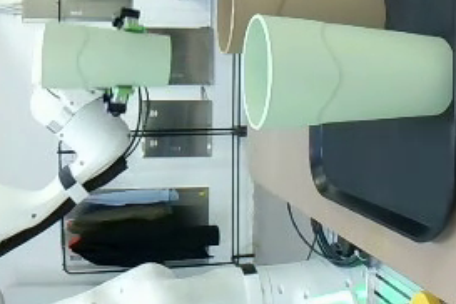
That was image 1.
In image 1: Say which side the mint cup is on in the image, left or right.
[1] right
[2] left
1
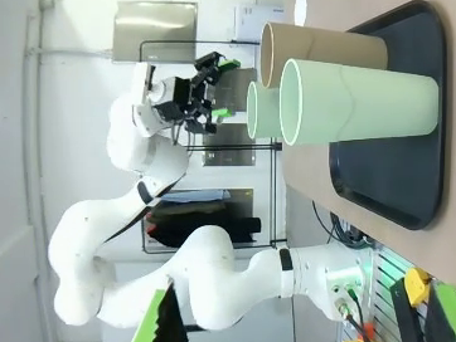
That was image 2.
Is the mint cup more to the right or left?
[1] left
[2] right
2
